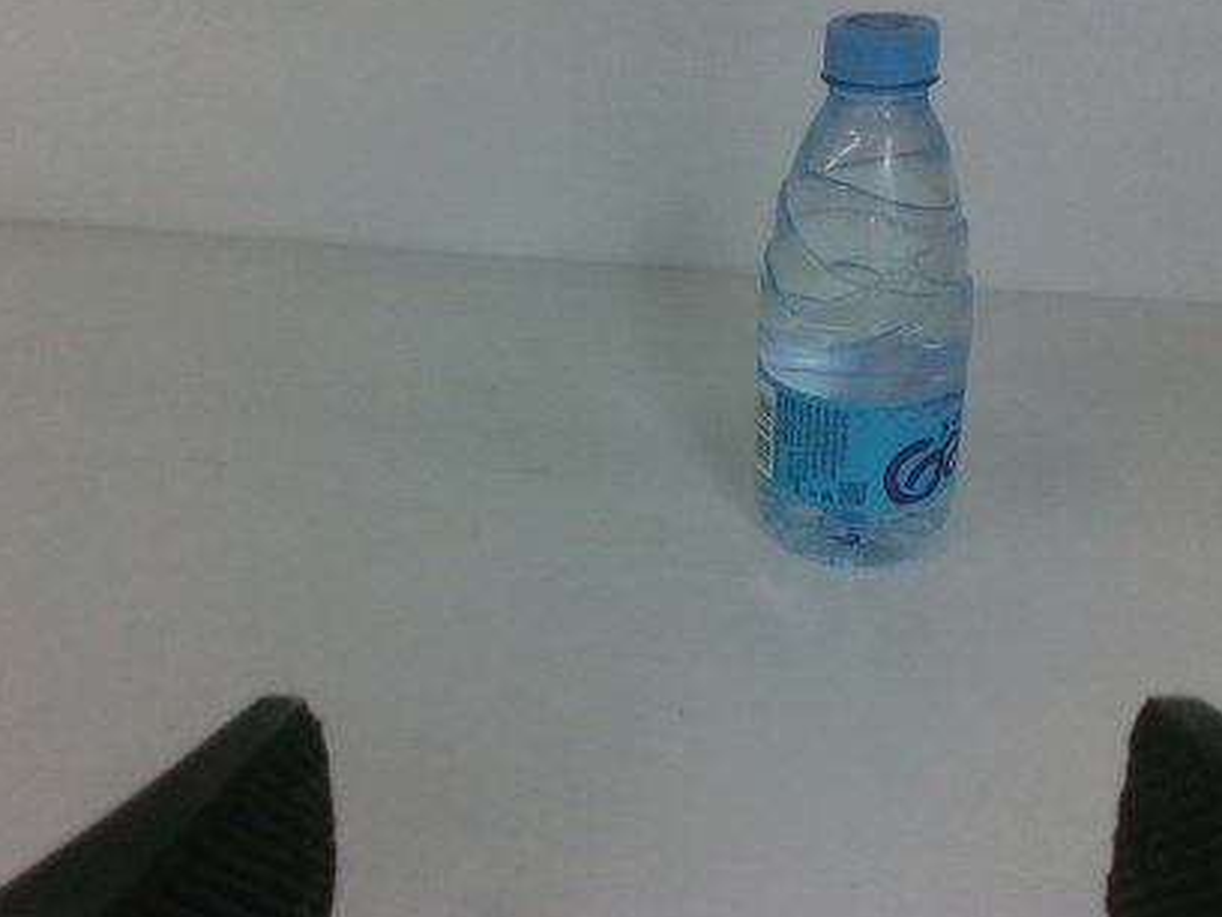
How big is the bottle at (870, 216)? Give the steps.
Physical span ≈ 16.5 cm
Edge pixels: (850, 561), (882, 13)
Span in pixels = √((882 − 850)² + (561 − 13)²) = 549 px
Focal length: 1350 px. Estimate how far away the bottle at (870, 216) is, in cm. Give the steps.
Depth = focal length × physical span ÷ span in pixels = 1350 × 16.5 ÷ 549 = 40.6 cm
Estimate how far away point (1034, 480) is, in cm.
48.0
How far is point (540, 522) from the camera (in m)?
0.458
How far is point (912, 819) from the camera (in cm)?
33.9
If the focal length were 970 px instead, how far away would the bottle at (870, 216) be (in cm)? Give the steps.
Depth = focal length × physical span ÷ span in pixels = 970 × 16.5 ÷ 549 = 29.2 cm
